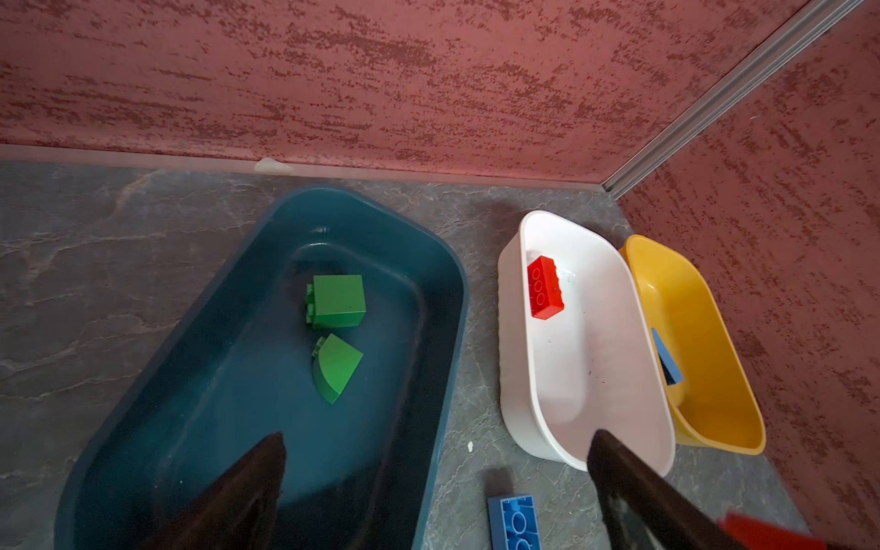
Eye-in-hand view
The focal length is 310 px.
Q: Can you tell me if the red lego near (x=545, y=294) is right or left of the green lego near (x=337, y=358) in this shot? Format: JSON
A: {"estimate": "right"}
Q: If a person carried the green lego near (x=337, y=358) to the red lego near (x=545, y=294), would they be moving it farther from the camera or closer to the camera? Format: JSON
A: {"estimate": "farther"}
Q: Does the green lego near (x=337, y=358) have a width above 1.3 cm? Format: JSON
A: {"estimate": true}
